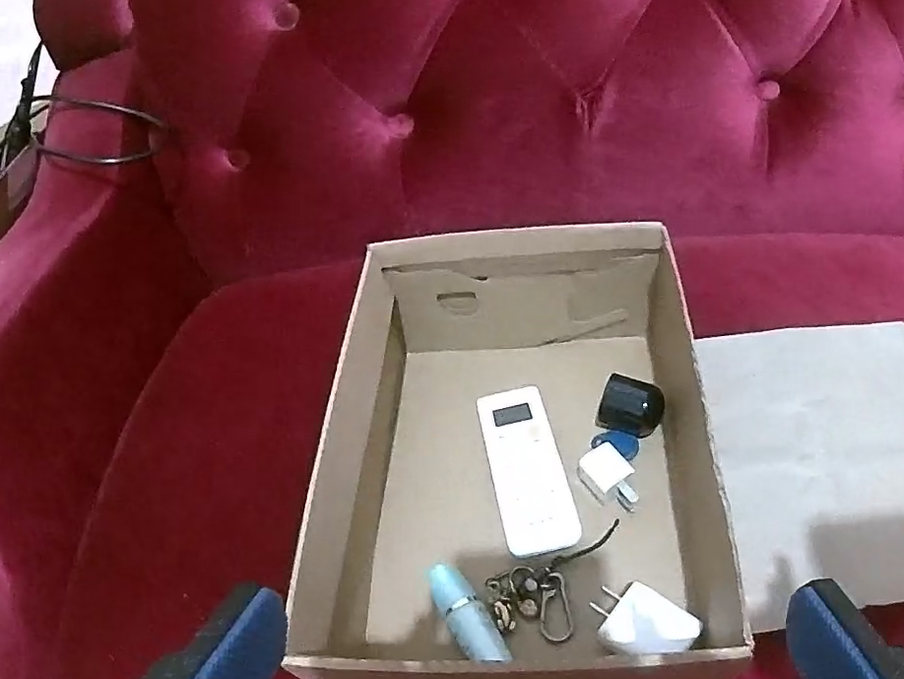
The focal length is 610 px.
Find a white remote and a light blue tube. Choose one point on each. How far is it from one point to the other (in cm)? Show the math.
White remote: at (528, 485), depth ~ 39.8 cm
Light blue tube: at (467, 613), depth ~ 34.5 cm
Offset across the image ~ 8.0 cm
Depth offset = 39.8 - 34.5 = 5.3 cm
Distance = sqrt(offset across the image**2 + depth offset**2) = sqrt(8.0**2 + 5.3**2) = 9.6 cm
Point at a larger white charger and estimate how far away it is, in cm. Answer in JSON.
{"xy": [650, 623], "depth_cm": 33.2}
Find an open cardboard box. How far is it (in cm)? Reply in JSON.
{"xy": [336, 421], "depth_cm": 34.0}
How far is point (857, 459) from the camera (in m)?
0.41
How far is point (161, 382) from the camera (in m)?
0.53
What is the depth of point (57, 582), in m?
0.38
